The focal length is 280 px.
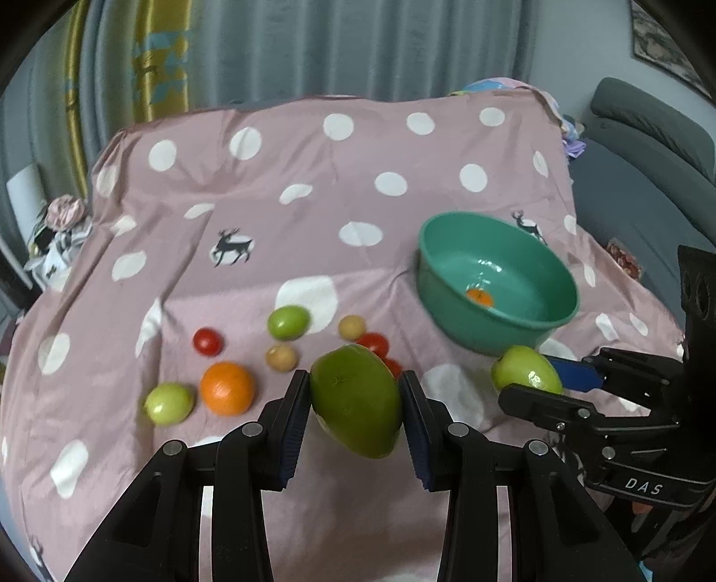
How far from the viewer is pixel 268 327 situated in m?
0.26

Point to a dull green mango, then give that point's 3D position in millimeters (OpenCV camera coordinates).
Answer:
[356,399], at (0, 34, 97)

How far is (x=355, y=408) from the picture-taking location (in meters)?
0.10

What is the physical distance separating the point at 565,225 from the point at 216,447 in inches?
30.59

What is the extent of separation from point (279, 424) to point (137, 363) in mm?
213

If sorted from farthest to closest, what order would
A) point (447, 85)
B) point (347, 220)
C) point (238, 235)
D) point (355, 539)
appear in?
point (447, 85)
point (347, 220)
point (238, 235)
point (355, 539)

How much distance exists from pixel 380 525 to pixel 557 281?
337 mm

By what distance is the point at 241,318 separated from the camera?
0.27 m

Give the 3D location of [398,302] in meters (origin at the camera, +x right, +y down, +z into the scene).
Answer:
(0.045, -0.003, 0.292)

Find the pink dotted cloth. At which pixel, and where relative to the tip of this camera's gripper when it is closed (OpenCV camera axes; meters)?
(278, 202), offset (-0.148, -0.233, 0.359)

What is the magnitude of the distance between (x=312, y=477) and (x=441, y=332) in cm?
18.9

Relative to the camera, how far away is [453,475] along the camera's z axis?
0.209 ft

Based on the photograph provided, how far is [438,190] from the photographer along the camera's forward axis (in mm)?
551

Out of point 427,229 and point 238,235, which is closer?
point 427,229

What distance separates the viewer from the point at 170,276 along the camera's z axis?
0.29 m

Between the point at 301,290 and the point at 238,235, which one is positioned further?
the point at 238,235

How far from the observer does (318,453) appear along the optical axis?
0.640 feet

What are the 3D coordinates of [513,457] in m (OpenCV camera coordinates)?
(0.048, 0.046, 0.065)

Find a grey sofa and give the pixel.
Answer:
(649, 134)

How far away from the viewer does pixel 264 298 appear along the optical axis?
0.28 meters
